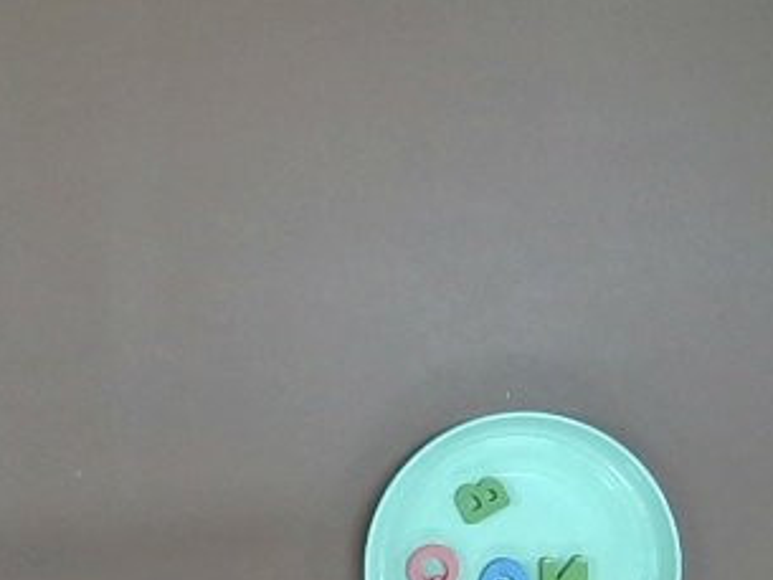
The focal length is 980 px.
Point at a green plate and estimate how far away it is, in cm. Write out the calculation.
Position in the image: (520, 540)
Opposite edges: (366, 568), (680, 568)
Span in the image = 680 - 366 = 314 px
Physical span ≈ 19.7 cm
Depth = focal length · physical span / span in the image = 980 · 19.7 / 314 = 61.5 cm
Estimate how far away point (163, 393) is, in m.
0.638
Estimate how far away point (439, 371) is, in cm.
63.3
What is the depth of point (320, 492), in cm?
63.8
